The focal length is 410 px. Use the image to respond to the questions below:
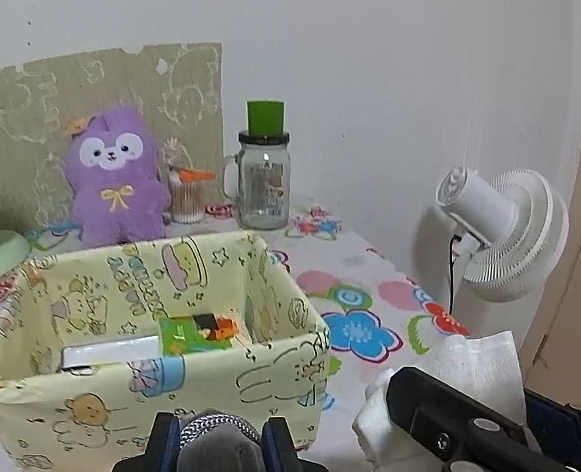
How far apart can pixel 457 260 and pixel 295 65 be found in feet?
1.536

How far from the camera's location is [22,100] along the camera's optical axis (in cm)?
51.3

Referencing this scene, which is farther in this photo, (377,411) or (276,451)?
(377,411)

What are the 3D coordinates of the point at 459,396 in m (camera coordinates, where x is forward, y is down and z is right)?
(0.098, 0.040, 0.047)

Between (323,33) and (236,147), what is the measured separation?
0.858 ft

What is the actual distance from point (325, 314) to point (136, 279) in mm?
191

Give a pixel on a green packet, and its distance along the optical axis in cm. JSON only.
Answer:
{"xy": [196, 332], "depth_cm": 31.2}

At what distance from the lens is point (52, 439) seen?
0.552 ft

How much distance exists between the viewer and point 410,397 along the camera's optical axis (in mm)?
113

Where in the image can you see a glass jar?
(264, 182)

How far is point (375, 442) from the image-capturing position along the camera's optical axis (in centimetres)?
12.3

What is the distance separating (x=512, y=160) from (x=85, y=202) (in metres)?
0.974

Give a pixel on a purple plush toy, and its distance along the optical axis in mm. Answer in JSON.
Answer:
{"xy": [117, 186], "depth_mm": 509}

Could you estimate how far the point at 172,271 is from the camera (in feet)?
1.045

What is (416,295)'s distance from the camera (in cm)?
45.9

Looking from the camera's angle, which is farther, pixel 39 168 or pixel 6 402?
pixel 39 168

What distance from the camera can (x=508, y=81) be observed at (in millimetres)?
850

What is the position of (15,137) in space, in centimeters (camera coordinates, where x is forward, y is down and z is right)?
(52.8, -17.9, -41.7)

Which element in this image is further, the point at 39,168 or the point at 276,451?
the point at 39,168

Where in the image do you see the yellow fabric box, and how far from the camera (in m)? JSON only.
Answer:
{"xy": [160, 382], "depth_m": 0.181}

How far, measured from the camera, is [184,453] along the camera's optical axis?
9.1 cm
